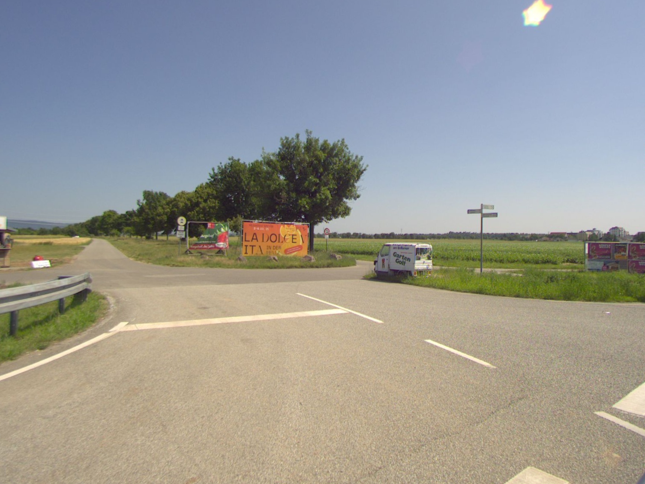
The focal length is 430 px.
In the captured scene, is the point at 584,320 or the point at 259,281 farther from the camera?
the point at 259,281

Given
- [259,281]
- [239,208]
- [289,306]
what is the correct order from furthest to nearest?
1. [239,208]
2. [259,281]
3. [289,306]

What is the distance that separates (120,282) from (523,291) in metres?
13.6

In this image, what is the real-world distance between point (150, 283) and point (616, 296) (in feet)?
47.6

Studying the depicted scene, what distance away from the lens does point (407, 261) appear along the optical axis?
16.6m

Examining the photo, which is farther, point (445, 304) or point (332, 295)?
point (332, 295)

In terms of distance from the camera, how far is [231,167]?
198 feet

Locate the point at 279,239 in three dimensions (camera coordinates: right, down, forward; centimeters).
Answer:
(-323, -17, 3247)

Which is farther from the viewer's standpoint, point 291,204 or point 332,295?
point 291,204

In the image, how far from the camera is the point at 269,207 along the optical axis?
1536 inches

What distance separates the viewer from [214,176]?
200ft

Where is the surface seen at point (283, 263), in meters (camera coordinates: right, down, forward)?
(-2.68, 1.42, 29.37)

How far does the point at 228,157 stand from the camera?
2362 inches

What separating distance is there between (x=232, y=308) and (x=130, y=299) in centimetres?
309

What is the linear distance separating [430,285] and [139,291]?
9.46m

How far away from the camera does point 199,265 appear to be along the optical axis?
28.0 metres

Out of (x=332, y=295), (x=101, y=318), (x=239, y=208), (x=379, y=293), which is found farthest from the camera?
(x=239, y=208)

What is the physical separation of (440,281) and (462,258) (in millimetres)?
25113

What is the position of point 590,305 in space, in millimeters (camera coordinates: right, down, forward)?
(6679, 1531, 10389)

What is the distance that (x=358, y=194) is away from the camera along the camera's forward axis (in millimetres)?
39790

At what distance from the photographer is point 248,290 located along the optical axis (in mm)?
12631

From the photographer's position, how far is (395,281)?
1668 cm

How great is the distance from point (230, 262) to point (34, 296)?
22.2m
